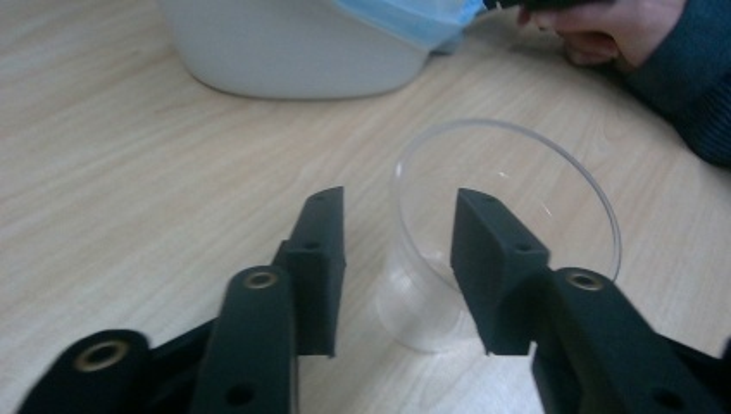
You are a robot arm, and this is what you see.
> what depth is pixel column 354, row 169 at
About 23 centimetres
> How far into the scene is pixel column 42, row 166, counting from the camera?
About 21 centimetres
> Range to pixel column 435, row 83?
About 28 centimetres
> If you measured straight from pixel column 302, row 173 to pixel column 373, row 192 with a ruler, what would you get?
About 4 centimetres
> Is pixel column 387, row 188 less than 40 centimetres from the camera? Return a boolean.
True
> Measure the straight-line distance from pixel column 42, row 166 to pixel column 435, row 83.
About 25 centimetres
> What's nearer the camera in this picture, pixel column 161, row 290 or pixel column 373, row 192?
Pixel column 161, row 290
